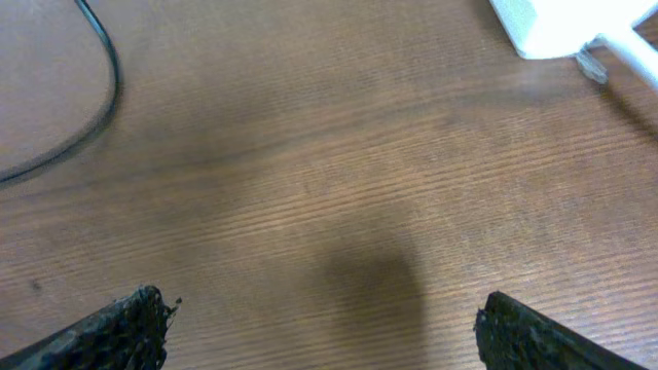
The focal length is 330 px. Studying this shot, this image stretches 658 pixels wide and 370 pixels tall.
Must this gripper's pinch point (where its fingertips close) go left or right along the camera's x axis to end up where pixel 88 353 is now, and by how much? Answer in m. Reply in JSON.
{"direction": "left", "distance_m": 0.047}

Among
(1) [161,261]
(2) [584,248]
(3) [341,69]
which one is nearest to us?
(2) [584,248]

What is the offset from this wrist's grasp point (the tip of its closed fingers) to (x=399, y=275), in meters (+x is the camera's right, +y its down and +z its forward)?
(0.029, 0.001, 0.036)

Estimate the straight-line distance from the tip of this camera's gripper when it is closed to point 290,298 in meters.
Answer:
0.04

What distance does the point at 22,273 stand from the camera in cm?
15.4

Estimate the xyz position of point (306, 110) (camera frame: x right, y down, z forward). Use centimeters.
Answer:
(-1.0, -3.7, 16.6)

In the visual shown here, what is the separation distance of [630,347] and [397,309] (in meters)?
0.08

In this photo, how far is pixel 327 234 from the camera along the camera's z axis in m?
0.14

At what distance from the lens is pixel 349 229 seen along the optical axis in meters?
0.14

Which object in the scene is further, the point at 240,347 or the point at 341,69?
the point at 341,69

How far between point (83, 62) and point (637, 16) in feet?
0.97

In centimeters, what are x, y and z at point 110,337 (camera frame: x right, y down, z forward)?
(-4.7, 3.4, 7.2)

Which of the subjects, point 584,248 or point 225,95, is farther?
point 225,95

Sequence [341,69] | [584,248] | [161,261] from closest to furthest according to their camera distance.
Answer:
[584,248]
[161,261]
[341,69]

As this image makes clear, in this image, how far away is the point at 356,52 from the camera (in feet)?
0.58

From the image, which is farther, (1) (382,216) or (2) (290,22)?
(2) (290,22)

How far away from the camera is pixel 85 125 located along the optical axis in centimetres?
18.4

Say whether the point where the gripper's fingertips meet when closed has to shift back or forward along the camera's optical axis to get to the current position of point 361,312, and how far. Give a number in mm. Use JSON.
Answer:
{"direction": "forward", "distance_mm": 32}

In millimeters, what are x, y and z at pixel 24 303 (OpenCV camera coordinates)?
(-135, 54, 148)

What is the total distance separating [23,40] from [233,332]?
0.798 ft

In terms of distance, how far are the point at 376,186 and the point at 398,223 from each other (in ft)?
0.06

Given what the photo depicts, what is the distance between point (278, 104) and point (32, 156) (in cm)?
13.9

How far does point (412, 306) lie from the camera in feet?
0.41

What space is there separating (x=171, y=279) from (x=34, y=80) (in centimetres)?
16.6

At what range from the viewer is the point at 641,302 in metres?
0.12

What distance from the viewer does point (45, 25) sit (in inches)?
8.83

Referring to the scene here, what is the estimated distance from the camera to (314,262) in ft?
0.45
